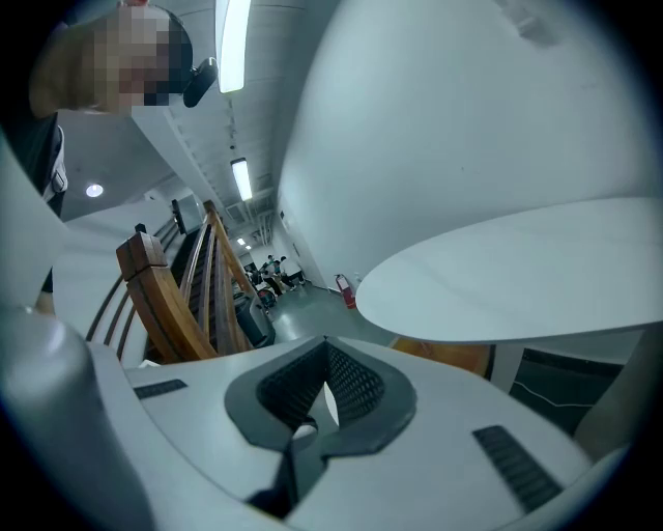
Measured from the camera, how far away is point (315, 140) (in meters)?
1.151

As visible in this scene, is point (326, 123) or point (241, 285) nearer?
point (326, 123)

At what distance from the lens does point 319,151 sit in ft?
3.904

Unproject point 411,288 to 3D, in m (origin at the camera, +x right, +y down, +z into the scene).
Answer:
(0.180, 0.060, 0.327)

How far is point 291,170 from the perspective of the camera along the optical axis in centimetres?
185.8

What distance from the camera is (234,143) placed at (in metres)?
1.558

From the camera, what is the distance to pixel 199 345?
48.7cm

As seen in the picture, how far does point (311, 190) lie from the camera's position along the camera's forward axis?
5.468 ft

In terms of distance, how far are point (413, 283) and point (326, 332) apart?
176.8 centimetres

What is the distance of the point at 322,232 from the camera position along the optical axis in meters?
1.941

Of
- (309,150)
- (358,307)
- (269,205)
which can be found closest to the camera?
(358,307)

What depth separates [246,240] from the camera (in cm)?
445.8

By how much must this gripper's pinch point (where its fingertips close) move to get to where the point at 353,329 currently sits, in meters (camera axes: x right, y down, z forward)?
(0.262, 0.718, 1.600)

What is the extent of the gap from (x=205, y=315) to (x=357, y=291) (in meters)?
0.885

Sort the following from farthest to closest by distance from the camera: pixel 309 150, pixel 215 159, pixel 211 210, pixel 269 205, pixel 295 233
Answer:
1. pixel 269 205
2. pixel 295 233
3. pixel 211 210
4. pixel 215 159
5. pixel 309 150

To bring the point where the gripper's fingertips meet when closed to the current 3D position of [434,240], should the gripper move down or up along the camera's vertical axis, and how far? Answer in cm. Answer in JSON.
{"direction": "up", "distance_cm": 14.0}

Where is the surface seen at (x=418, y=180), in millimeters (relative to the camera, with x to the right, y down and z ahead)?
(419, -394, 654)

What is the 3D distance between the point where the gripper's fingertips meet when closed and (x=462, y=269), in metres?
0.351

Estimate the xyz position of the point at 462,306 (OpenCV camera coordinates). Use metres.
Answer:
(0.206, 0.070, 0.199)

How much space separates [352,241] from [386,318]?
47.83 inches

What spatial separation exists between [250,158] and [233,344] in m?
2.519

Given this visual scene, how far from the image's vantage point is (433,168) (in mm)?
557

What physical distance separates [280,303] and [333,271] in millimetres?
2098

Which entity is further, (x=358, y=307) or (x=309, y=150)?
(x=309, y=150)

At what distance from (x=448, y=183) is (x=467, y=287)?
21.78 inches

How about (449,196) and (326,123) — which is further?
(326,123)

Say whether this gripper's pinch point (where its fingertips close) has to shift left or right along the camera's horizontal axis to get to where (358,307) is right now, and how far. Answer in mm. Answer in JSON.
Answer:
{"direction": "right", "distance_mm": 72}
